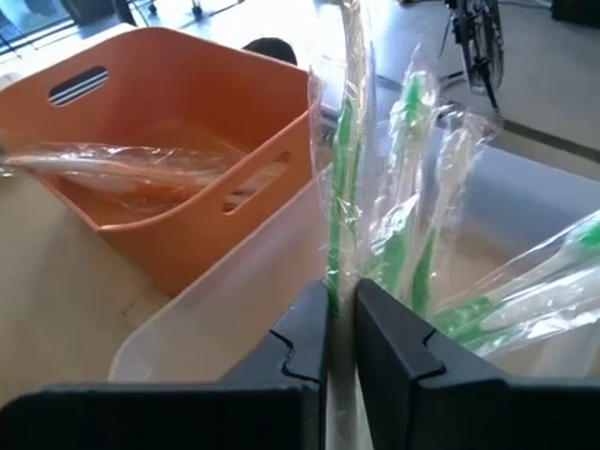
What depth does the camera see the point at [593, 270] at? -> I'd estimate 13.0 centimeters.
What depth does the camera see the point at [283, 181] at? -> I'd estimate 21.9 centimeters.
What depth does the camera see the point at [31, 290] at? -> I'd estimate 25.5 centimeters.
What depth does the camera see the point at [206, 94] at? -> I'd estimate 30.9 centimeters.
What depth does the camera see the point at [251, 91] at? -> I'd estimate 26.9 centimeters.
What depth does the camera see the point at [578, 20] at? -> I'd estimate 210.3 centimeters.
